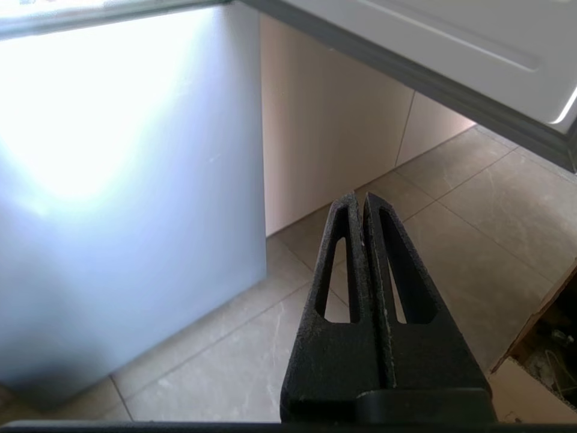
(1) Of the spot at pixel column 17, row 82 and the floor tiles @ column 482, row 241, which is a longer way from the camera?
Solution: The floor tiles @ column 482, row 241 is further.
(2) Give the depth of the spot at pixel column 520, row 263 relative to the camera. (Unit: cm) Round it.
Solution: Approximately 130 centimetres.
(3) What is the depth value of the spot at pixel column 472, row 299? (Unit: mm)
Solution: 1194 millimetres from the camera.
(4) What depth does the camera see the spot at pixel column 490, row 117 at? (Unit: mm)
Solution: Close to 381 millimetres.
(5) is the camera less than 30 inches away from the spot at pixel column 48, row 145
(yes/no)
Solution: yes
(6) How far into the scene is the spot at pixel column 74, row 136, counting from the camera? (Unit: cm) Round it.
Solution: Close to 60 centimetres.
